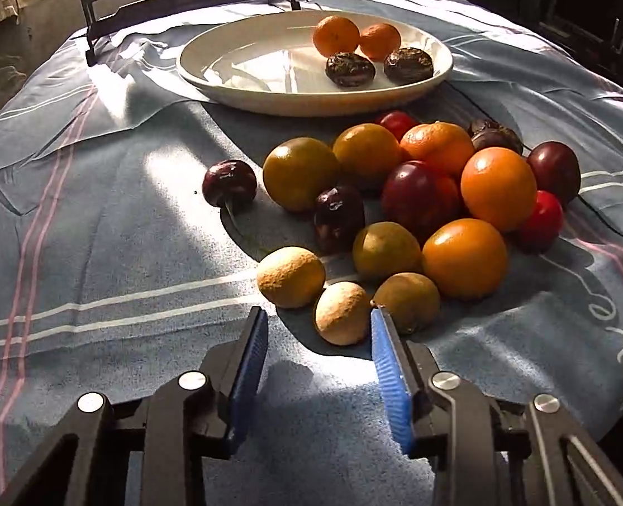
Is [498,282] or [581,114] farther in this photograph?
[581,114]

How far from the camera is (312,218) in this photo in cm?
17.7

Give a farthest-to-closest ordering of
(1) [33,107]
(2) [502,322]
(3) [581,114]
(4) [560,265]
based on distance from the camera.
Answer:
(1) [33,107], (3) [581,114], (4) [560,265], (2) [502,322]

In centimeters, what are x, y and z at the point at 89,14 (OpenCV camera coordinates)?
(-36.1, -37.4, 36.3)

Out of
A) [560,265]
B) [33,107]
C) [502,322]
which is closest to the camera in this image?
[502,322]

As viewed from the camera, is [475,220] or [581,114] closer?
[475,220]

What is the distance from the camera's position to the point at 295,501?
0.085 m

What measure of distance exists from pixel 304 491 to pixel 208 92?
24.0cm

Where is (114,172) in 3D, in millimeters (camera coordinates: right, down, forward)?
(-139, -55, 208)

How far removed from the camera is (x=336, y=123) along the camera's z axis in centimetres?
22.8

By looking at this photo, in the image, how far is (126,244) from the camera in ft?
0.552

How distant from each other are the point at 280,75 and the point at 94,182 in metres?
0.183

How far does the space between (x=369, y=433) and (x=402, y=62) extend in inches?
10.74

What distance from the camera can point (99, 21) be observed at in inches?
15.41

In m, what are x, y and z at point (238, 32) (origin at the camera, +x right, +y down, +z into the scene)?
(-0.083, -0.246, 0.323)

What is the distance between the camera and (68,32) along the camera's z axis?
2.668ft

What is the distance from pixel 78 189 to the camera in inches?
7.84

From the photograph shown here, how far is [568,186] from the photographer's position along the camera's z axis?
0.525 feet

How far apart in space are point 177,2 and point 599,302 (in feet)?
2.124

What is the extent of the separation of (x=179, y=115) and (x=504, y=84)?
31.9 cm

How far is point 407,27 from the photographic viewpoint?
313 millimetres

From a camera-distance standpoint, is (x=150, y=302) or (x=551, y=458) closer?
(x=551, y=458)

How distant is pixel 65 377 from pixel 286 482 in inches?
4.25
